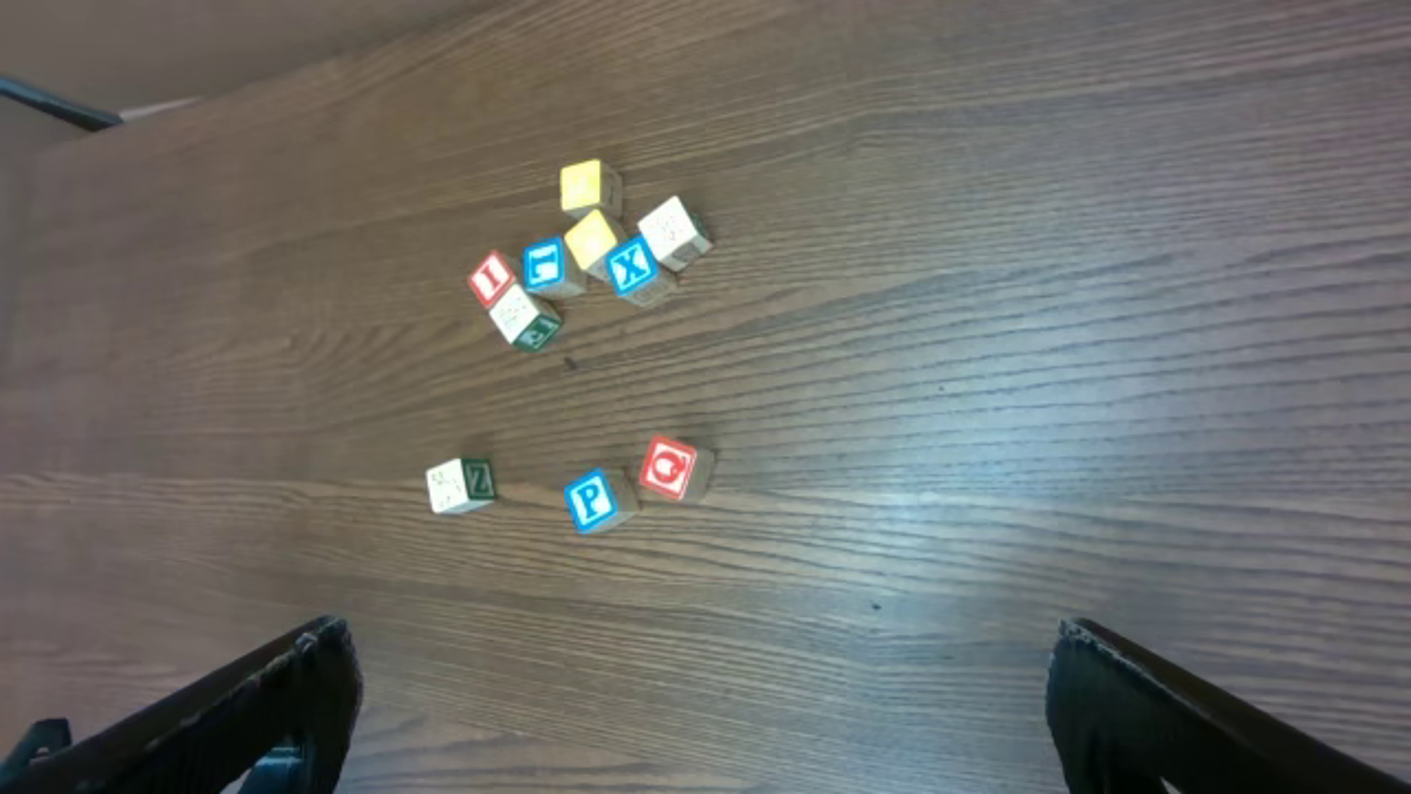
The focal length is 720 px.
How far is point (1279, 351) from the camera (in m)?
0.325
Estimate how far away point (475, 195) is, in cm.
53.8
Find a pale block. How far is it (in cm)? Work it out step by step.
Pixel: (596, 234)
Edge pixels: (578, 265), (617, 226)
Span in pixels = sqrt((617 - 578)**2 + (265 - 226)**2) = 55 px
Actual span ~ 3.5 cm
Distance from the camera = focal length * actual span / span in pixels = 720 * 3.5 / 55 = 45.8 cm
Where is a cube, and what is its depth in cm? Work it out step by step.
Pixel: (669, 228)
Edge pixels: (655, 208), (692, 260)
Span in pixels = sqrt((692 - 655)**2 + (260 - 208)**2) = 64 px
Actual span ~ 3.8 cm
Distance from the camera = focal length * actual span / span in pixels = 720 * 3.8 / 64 = 42.8 cm
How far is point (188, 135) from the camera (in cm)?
70.6
